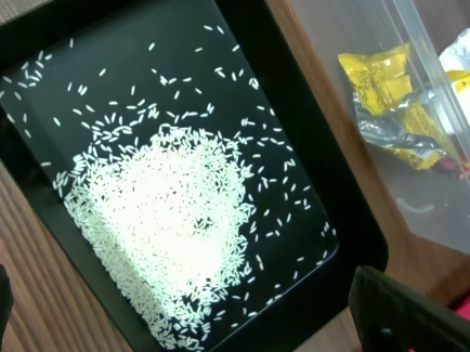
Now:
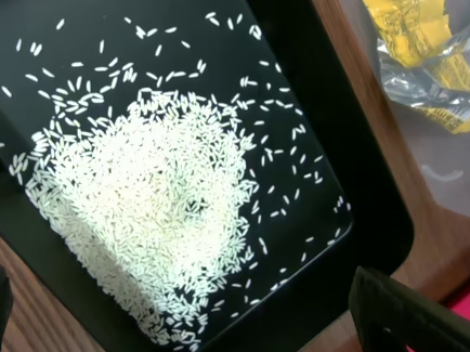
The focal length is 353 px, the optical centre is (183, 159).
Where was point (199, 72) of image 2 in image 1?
[209, 112]
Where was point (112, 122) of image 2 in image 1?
[137, 150]
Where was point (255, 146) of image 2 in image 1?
[253, 175]
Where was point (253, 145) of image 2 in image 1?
[252, 174]
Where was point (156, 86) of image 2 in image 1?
[174, 122]
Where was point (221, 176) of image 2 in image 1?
[224, 198]
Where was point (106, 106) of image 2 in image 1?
[133, 137]
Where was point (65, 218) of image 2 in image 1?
[94, 227]
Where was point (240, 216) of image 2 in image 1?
[240, 234]
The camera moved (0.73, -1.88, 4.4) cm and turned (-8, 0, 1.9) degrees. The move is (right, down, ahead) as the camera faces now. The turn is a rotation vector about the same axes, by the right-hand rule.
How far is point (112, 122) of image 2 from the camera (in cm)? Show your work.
Match in image 1: (137, 150)
Lens distortion: small
Without the rotation = (137, 150) rotated by (8, 0, -1.9) degrees = (135, 102)
Parallax in x = 135 − 112 = 23 px
Pixels from centre = 135 − 183 = -48 px
Depth = (focal length × move right − pixels from centre × move ahead) ÷ parallax = (353 × 0.73 − (-48) × 4.4) ÷ 23 = (257.69 − (-211.2)) ÷ 23 = 468.89 ÷ 23 = 20.4 cm
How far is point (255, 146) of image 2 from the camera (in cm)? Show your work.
Match in image 1: (253, 175)
Lens distortion: small
Without the rotation = (253, 175) rotated by (8, 0, -1.9) degrees = (253, 123)
Parallax in y = 123 − 146 = -23 px
Pixels from centre = 123 − 159 = -36 px
Depth = (focal length × move down − pixels from centre × move ahead) ÷ parallax = (353 × (-1.88) − (-36) × 4.4) ÷ (-23) = (-663.64 − (-158.4)) ÷ (-23) = -505.24 ÷ (-23) = 22.0 cm
